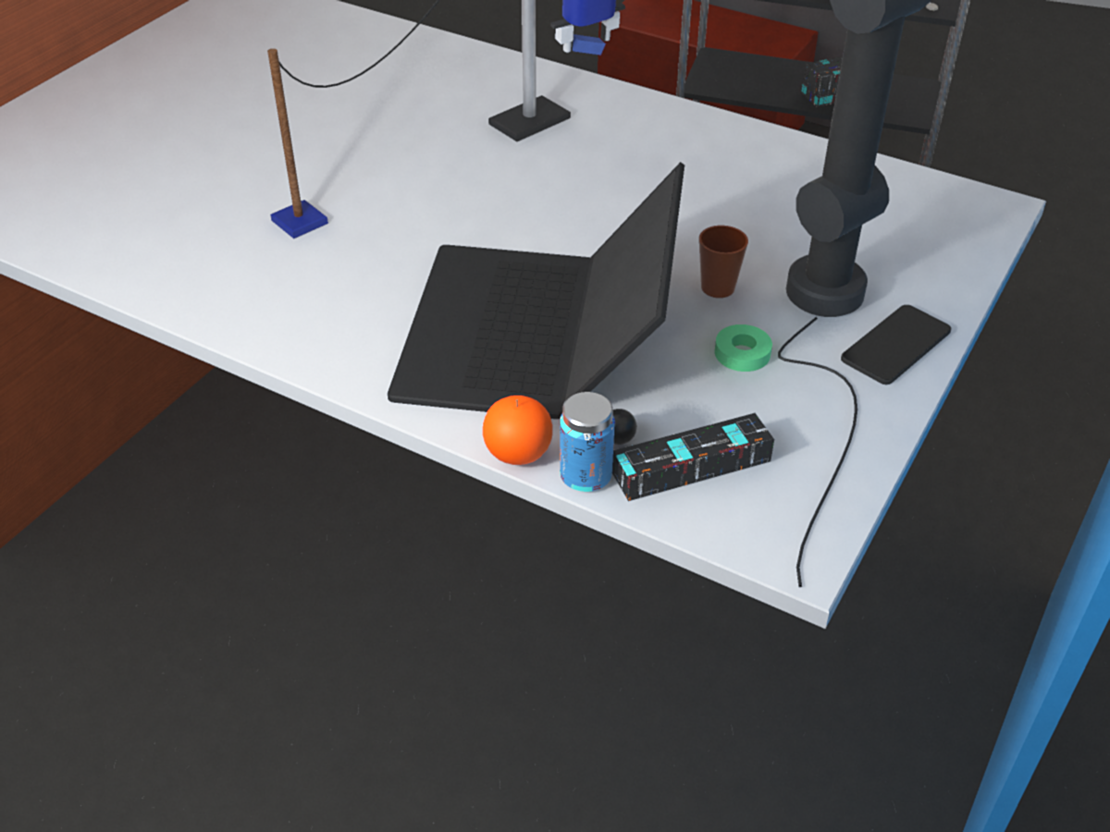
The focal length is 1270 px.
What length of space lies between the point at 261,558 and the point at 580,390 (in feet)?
3.694

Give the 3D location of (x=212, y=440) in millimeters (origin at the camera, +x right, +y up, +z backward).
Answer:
(-716, -51, -2653)

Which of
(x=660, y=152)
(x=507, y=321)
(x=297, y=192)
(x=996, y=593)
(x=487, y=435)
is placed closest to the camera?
(x=487, y=435)

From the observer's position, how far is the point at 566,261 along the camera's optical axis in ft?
5.767

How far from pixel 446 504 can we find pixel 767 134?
0.973 m

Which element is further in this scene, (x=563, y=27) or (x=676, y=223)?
(x=563, y=27)

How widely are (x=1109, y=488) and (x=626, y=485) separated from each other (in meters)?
0.686

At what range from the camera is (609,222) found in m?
1.847

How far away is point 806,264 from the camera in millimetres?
1716

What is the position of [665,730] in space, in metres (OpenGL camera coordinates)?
(0.187, -0.533, -2.148)

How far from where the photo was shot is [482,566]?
240.9 centimetres

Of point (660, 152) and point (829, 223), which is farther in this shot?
point (660, 152)

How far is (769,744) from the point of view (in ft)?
6.985

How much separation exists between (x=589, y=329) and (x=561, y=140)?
526 mm

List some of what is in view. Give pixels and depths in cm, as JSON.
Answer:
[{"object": "phone", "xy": [895, 344], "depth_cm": 163.6}]

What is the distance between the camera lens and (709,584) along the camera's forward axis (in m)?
2.379

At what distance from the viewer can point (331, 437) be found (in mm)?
2661

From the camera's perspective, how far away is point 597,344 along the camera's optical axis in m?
1.544
